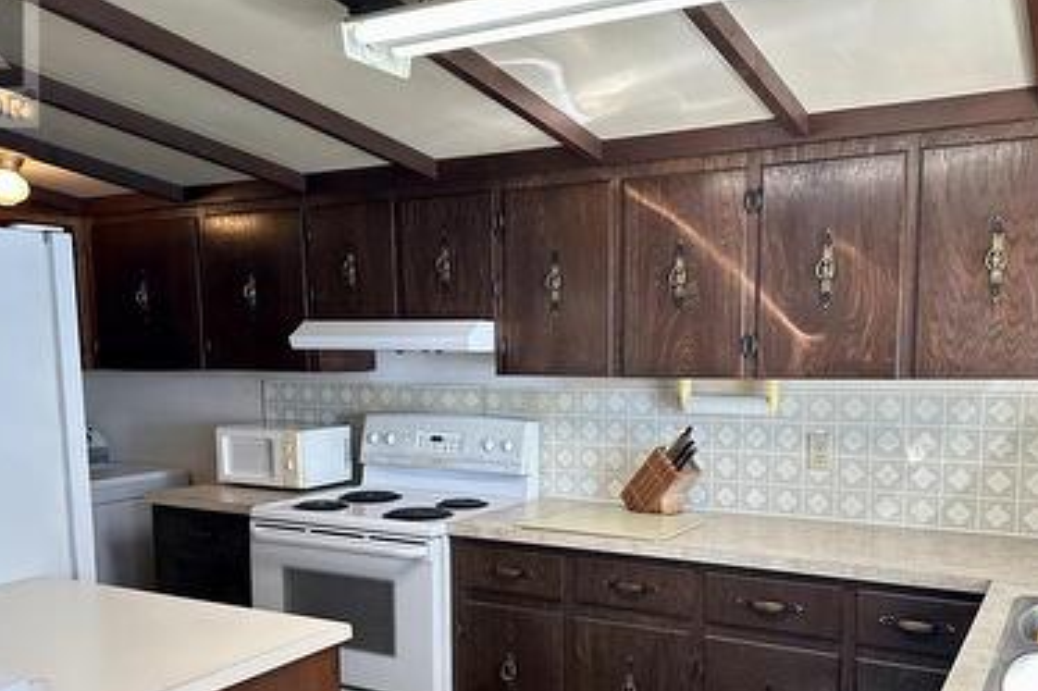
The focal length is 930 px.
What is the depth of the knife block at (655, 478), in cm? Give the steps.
Edges: (662, 449), (636, 513)
Physical span ≈ 22.7 cm
Span in pixels = √((662 − 636)² + (513 − 449)²) = 69 px
Distance = focal length × physical span ÷ span in pixels = 930 × 22.7 ÷ 69 = 306.0 cm
